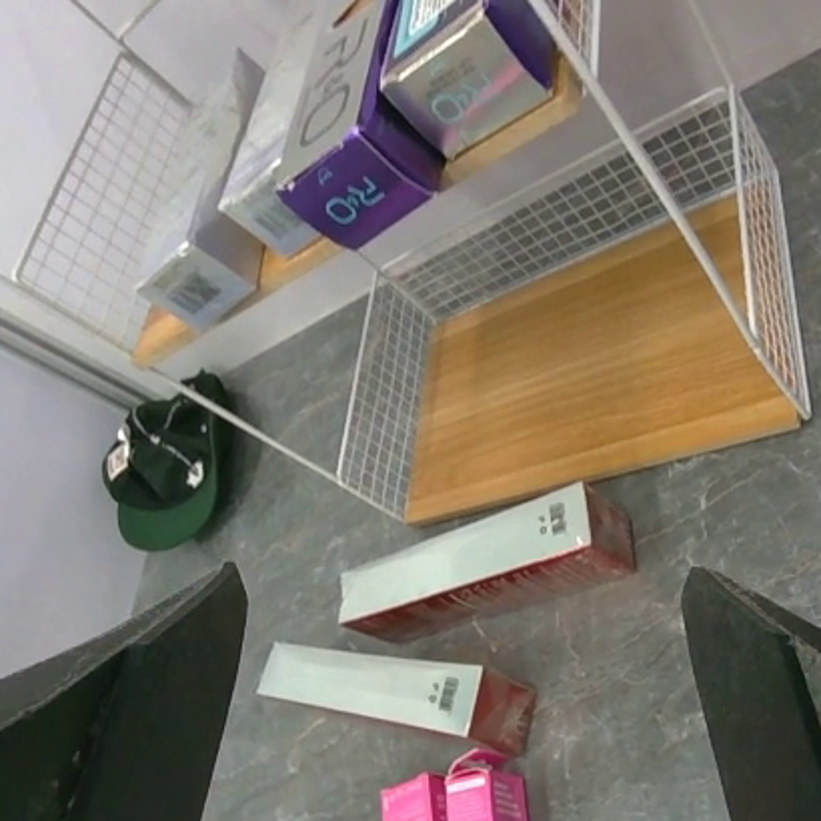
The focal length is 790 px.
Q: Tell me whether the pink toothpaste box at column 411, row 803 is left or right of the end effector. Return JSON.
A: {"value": "left"}
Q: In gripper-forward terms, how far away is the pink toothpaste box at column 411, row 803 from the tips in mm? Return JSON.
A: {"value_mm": 72}
